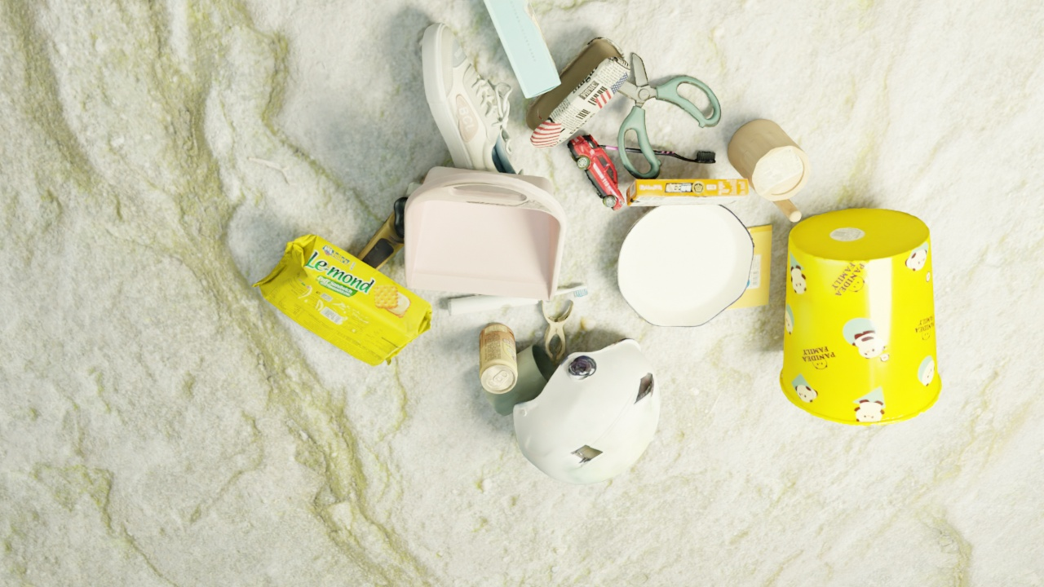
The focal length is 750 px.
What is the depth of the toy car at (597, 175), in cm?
105.4
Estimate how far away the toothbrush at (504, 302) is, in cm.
117.3
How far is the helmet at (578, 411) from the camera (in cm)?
118.3
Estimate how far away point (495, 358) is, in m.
1.15
